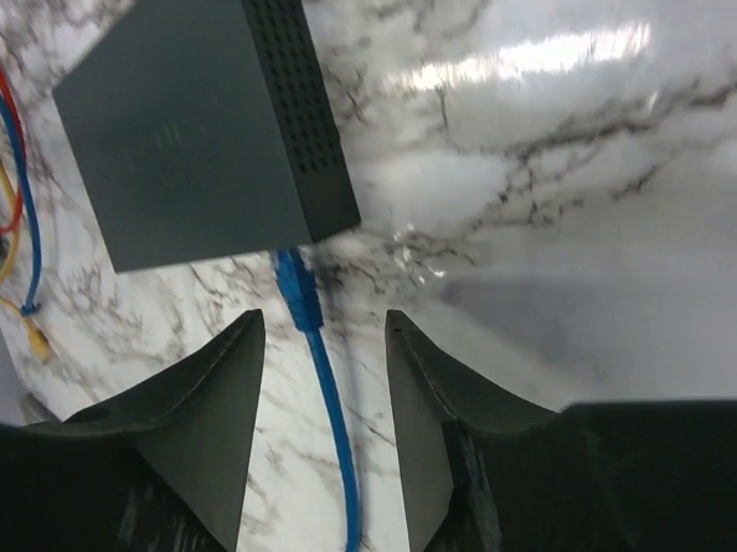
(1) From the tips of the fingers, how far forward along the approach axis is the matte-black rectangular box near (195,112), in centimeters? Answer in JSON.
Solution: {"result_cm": 6.7}
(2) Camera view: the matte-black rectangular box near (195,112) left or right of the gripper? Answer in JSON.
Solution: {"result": "left"}
